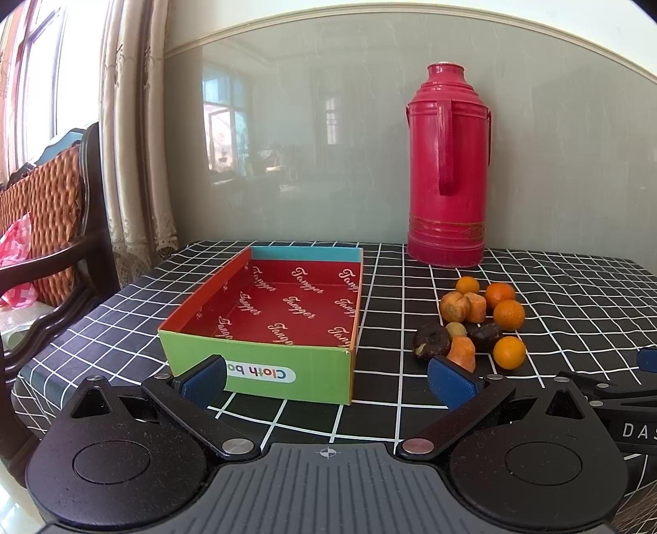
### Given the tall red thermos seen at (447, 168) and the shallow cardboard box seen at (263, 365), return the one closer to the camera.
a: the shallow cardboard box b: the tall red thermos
a: the shallow cardboard box

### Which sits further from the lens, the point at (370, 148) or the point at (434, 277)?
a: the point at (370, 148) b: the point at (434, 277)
a: the point at (370, 148)

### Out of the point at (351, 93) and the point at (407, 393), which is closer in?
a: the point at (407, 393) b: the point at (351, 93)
a: the point at (407, 393)

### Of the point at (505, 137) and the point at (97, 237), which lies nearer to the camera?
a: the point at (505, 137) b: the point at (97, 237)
a: the point at (505, 137)

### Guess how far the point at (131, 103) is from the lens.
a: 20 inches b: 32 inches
a: 20 inches

